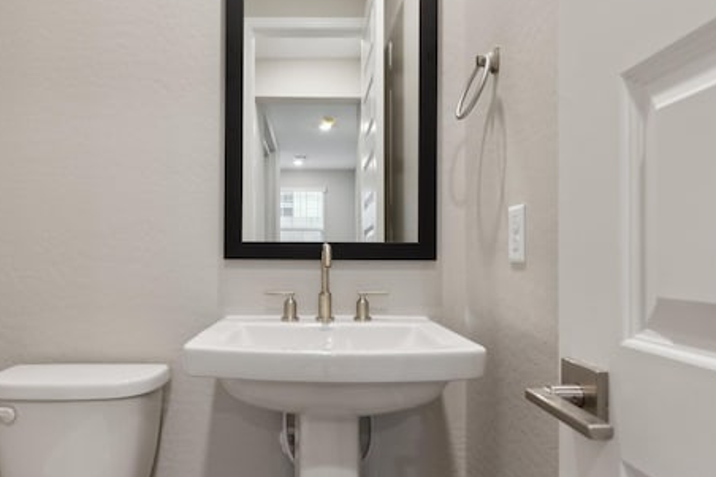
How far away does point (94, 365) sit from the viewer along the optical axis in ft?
4.67

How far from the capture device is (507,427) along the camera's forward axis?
1.14m

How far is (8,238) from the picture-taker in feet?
4.83

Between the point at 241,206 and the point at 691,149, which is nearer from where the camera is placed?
the point at 691,149

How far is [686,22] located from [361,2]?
1.25 metres

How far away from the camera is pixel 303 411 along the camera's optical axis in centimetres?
104

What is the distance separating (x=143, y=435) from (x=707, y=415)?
1.28 m

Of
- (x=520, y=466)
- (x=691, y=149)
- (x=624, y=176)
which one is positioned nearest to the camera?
(x=691, y=149)

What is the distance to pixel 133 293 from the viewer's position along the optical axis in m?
1.47

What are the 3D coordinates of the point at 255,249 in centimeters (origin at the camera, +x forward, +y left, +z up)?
(148, 28, -3)

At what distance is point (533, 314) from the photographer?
101 cm

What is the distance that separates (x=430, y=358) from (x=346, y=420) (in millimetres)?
276

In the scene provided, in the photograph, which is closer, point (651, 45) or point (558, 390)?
point (651, 45)

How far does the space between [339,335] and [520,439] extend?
0.50m

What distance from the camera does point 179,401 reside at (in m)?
1.46

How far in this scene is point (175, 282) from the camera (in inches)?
58.0

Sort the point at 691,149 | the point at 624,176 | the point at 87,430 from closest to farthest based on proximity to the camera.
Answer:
1. the point at 691,149
2. the point at 624,176
3. the point at 87,430

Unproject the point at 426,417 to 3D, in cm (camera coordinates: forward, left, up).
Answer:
(147, -19, -50)

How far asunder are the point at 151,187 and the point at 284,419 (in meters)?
0.73

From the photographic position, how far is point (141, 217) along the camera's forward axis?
1.48 m

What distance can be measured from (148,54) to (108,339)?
2.60 ft

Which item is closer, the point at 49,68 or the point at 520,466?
the point at 520,466

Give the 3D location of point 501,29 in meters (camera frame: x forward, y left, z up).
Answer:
(1.20, -0.32, 0.46)
